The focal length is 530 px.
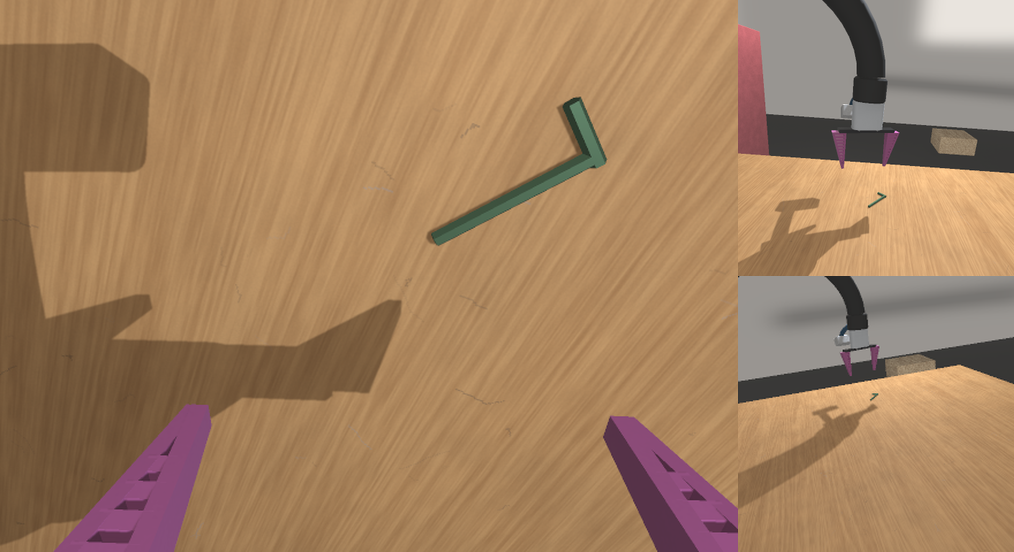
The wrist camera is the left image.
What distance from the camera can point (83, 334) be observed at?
0.676 feet

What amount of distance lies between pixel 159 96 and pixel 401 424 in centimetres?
15.8

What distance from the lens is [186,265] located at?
191mm

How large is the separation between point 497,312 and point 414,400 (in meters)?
0.052

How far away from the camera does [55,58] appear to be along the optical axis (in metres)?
0.156

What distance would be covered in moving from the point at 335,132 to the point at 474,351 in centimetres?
9.9

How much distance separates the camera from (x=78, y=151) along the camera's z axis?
0.558 feet

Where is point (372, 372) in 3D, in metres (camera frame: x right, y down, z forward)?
(0.001, 0.039, 0.214)

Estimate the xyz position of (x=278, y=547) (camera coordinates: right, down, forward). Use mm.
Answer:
(-47, 141, 270)

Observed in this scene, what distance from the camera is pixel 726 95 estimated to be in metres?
0.162

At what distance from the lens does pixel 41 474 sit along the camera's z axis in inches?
9.72

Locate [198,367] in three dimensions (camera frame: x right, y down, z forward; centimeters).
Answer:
(-7.1, 3.8, 21.4)

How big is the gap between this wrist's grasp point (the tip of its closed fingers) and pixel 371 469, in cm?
14.9

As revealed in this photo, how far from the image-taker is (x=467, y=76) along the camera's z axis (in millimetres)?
160

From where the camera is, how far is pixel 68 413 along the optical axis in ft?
0.745

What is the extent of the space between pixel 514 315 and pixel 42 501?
0.247 meters

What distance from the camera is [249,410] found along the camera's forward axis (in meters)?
0.224

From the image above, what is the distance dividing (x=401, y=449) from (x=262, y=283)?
0.100 metres

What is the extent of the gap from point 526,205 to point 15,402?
229 mm
